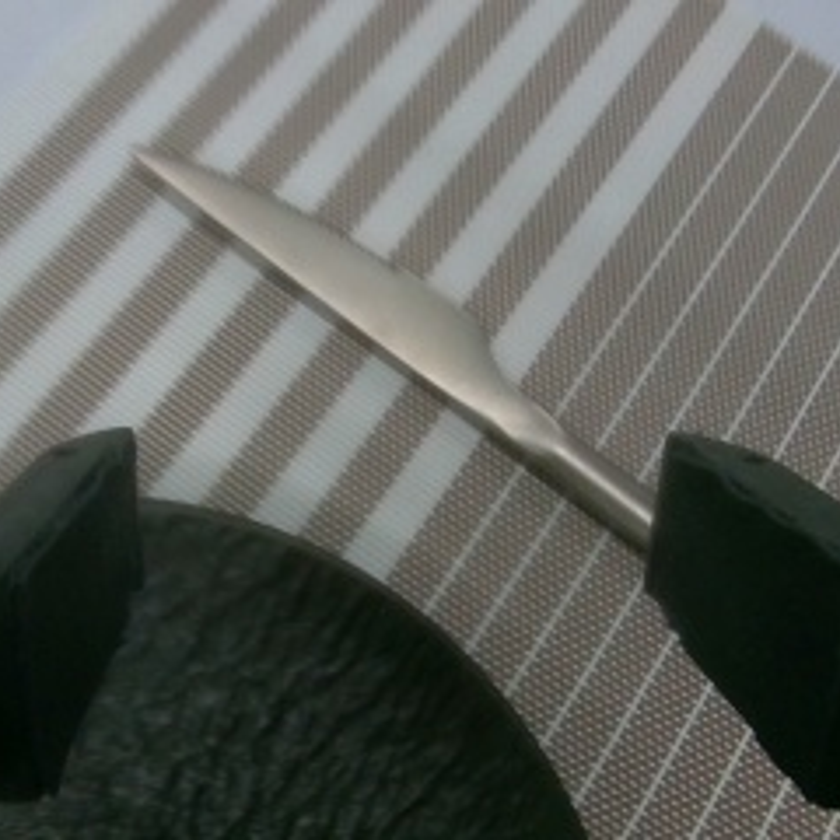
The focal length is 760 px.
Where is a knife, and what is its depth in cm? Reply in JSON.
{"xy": [407, 334], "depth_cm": 19.1}
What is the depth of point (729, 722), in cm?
17.7
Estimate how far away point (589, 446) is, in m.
0.187
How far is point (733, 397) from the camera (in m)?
0.194
